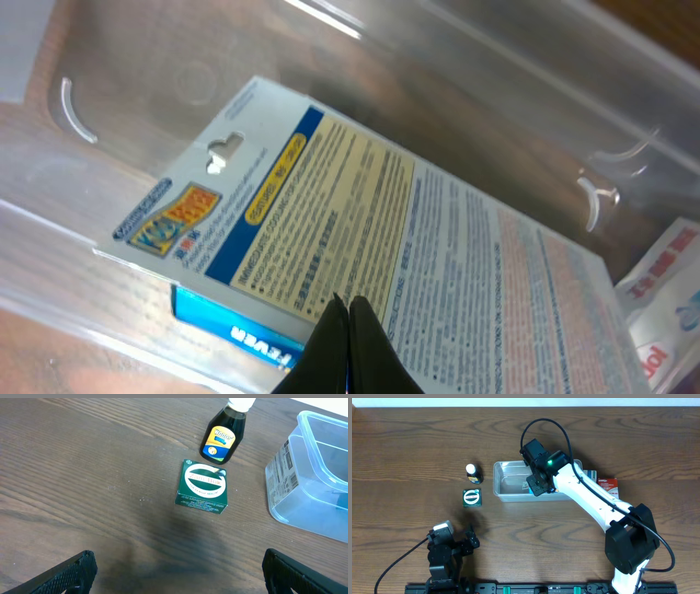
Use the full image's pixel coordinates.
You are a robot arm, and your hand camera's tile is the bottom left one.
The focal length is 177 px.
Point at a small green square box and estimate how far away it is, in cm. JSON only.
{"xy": [202, 487], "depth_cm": 22.6}
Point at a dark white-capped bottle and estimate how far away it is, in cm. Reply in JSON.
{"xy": [221, 442], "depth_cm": 25.9}
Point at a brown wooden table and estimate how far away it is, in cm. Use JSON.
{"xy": [81, 480], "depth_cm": 22.9}
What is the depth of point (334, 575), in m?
0.22
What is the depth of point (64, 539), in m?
0.19
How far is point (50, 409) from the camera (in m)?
0.29
